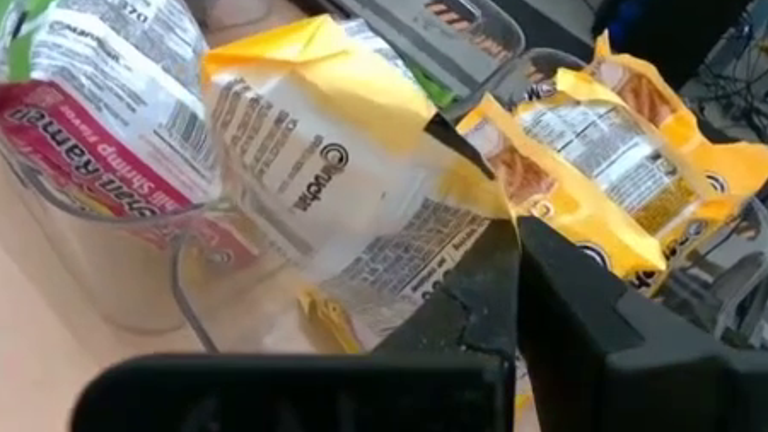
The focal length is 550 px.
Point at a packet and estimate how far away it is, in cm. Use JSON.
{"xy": [69, 46], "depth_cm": 18.4}
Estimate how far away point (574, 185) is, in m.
0.272
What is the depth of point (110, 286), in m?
0.255
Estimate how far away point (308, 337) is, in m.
0.269
